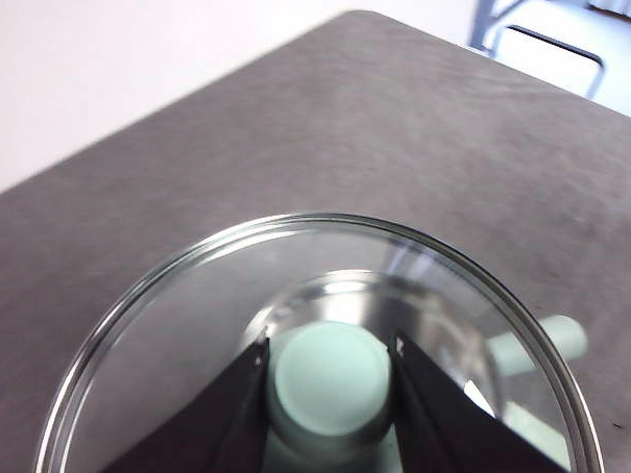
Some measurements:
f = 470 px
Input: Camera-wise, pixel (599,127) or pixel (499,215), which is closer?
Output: pixel (499,215)
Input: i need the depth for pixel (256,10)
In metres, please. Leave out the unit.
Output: 0.720
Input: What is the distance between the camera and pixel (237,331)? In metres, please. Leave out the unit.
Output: 0.158
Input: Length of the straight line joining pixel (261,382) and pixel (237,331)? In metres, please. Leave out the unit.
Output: 0.057
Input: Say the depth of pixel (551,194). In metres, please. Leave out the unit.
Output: 0.592
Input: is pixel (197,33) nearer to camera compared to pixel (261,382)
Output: no
